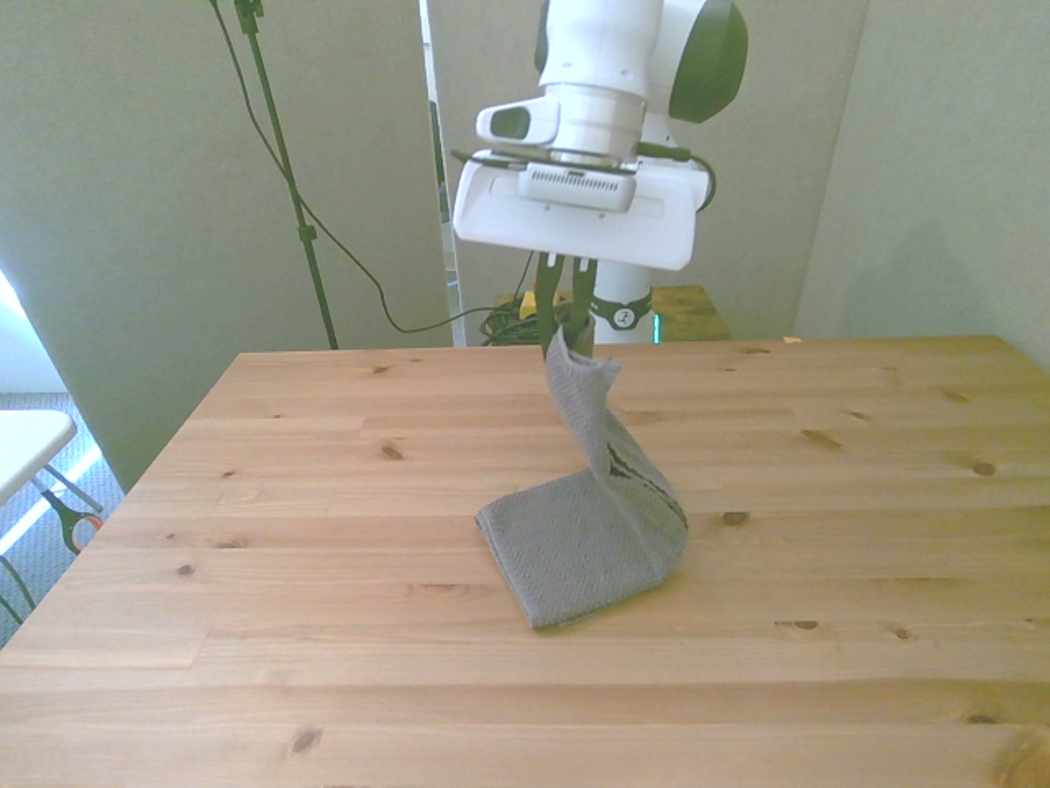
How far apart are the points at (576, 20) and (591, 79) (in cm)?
4.1
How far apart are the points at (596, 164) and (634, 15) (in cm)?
10.3
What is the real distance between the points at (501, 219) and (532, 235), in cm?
2.9
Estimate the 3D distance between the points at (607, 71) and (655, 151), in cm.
7.5
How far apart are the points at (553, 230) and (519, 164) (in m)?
0.058
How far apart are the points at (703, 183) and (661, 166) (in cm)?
3.8
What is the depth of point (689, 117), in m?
0.571
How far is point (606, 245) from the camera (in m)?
0.521
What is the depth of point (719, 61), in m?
0.525
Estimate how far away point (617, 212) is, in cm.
51.3
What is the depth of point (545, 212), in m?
0.520
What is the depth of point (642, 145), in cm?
50.8
